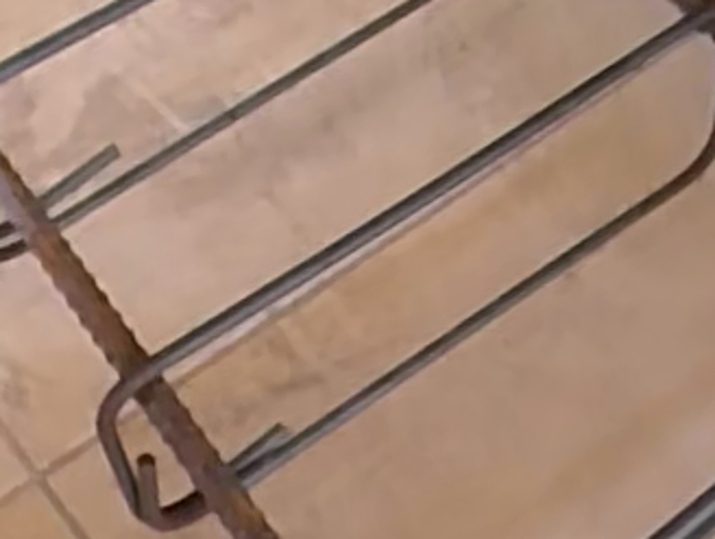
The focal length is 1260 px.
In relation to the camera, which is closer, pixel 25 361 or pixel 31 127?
pixel 25 361

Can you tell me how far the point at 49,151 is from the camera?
62.8 cm

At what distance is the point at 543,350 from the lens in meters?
0.563

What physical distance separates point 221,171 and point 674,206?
0.724ft

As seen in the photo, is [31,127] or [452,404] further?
[31,127]

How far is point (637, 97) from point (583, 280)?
119 mm

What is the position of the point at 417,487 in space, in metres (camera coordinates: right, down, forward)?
(0.026, 0.093, 0.533)

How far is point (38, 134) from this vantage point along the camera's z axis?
24.81 inches

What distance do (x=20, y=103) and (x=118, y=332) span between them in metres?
0.243

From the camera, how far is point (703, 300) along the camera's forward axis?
0.571 metres

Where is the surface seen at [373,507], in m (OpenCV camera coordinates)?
(0.007, 0.100, 0.529)

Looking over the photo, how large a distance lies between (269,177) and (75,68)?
0.118 metres

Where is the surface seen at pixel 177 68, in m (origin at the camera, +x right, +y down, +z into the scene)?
(-0.091, -0.102, 0.645)

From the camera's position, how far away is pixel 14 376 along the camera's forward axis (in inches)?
21.71

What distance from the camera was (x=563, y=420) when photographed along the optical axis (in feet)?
1.786

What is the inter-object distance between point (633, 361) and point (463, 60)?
19.9cm

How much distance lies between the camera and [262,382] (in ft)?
1.820

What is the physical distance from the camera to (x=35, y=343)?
56.2 cm

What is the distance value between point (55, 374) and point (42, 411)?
1.8 centimetres

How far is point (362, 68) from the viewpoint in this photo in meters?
0.641
